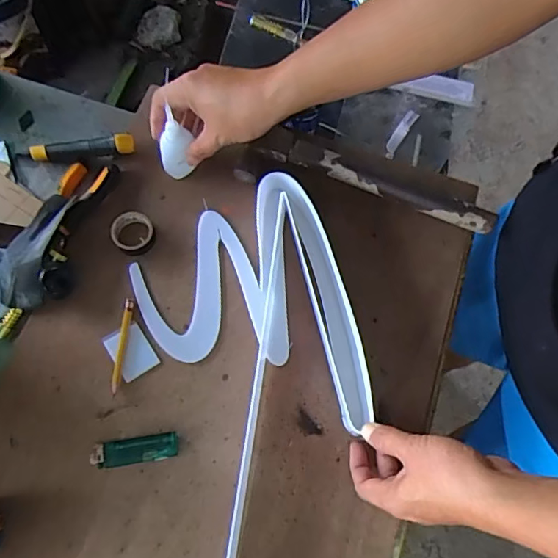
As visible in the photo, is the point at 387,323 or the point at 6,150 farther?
the point at 6,150

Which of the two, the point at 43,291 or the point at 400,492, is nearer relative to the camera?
the point at 400,492

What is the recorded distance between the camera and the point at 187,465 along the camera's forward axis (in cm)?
49.1

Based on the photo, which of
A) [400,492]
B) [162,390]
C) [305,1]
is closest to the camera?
[400,492]

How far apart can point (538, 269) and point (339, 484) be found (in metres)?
0.282

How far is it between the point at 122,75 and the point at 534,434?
1321 mm

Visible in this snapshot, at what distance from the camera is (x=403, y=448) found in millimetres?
420

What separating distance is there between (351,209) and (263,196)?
0.107 metres

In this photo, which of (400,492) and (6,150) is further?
(6,150)

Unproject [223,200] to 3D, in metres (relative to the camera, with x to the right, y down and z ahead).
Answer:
(-0.063, -0.090, 0.582)

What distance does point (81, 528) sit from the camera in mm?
473

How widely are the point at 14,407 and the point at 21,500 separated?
88mm

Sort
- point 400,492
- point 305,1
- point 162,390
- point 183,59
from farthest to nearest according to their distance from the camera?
point 183,59, point 305,1, point 162,390, point 400,492

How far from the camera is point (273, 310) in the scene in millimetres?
533

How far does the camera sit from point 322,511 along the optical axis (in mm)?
484

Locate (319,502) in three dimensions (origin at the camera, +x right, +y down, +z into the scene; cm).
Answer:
(3.8, 21.4, 48.6)

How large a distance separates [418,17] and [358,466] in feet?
1.274

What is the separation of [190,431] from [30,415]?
0.157 metres

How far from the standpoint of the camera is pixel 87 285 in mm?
542

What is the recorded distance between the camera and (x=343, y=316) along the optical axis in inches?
21.52

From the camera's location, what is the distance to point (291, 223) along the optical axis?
56.6 centimetres

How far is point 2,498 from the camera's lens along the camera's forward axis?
1.565ft

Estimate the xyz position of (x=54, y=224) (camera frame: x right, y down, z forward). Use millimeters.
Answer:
(-234, -57, 530)
